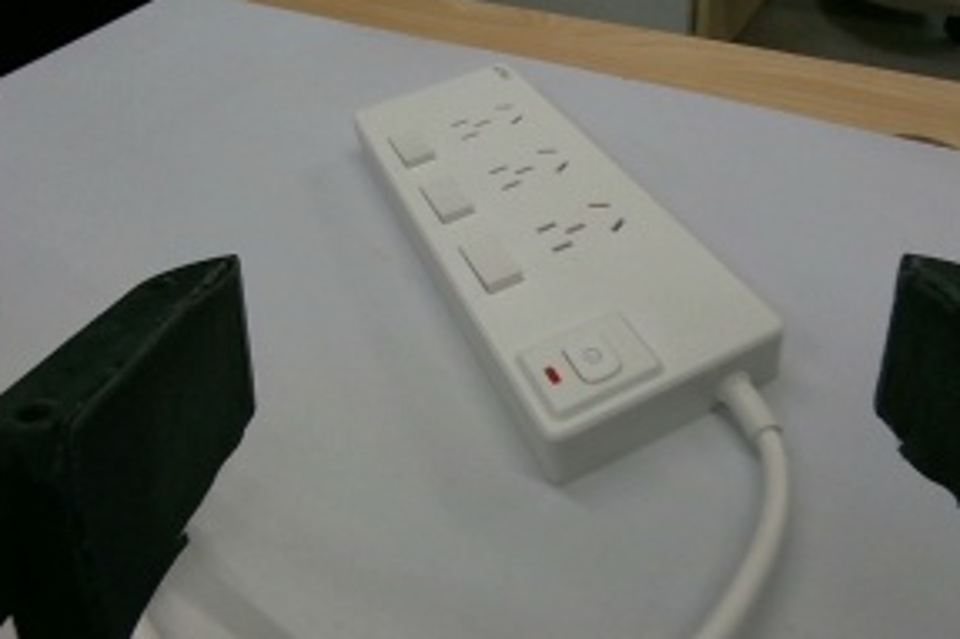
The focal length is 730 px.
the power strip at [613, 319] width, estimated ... 3.4 inches.
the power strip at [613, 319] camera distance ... 9.3 inches.
